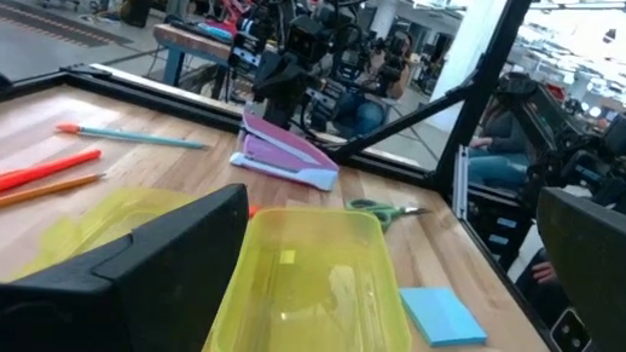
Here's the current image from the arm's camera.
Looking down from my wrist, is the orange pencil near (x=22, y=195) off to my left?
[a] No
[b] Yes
b
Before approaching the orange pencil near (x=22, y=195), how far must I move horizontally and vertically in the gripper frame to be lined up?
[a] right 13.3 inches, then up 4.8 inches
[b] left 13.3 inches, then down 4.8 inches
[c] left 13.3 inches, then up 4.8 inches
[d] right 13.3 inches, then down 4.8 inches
b
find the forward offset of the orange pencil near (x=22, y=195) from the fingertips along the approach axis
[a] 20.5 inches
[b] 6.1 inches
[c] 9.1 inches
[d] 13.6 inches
c
